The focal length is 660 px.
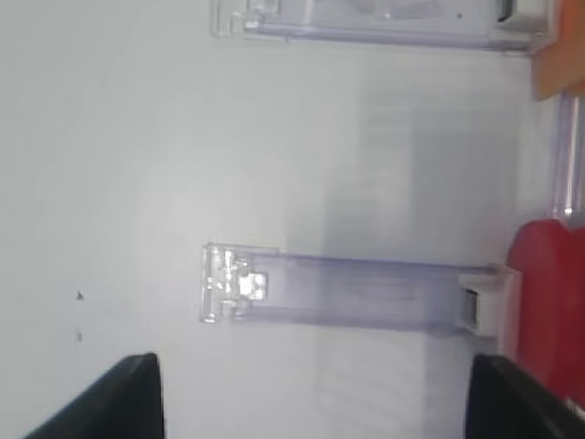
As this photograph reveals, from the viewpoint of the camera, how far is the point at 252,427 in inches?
13.15

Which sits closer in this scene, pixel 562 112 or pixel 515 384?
pixel 515 384

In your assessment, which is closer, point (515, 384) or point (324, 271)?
point (515, 384)

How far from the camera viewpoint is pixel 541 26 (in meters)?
0.28

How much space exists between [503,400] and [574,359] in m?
0.17

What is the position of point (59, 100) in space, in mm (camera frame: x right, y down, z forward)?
(-113, -58, 327)

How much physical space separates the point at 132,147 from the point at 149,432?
23.5cm

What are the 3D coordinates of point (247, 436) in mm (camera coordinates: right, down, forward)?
(-23, 110, 334)

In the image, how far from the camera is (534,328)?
26.2 centimetres

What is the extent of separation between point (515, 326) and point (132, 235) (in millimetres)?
186

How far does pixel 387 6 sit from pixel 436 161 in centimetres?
7.9

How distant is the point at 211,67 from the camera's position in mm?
323

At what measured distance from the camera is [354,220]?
0.33m

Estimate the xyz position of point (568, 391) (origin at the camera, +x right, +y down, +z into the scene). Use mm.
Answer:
(107, 67, 253)

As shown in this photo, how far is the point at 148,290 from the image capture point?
0.33 metres

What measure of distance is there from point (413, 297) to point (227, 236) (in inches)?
3.85

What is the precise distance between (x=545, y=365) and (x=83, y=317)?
0.22m

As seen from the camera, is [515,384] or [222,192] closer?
[515,384]

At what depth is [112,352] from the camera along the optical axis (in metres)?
0.33

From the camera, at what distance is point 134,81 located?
32.5cm

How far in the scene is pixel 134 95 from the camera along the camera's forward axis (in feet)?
1.07
